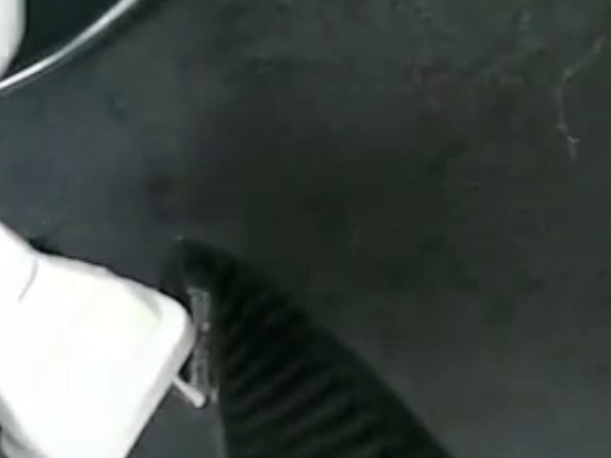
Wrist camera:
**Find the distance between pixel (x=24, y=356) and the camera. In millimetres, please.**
106 mm

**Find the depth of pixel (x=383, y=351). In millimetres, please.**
154 mm

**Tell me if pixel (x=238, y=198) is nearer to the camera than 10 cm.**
no

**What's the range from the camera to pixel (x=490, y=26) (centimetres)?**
12.5 cm

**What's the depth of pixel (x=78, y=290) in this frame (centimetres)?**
10.9 cm

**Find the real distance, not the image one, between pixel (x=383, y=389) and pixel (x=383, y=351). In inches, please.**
2.0 in

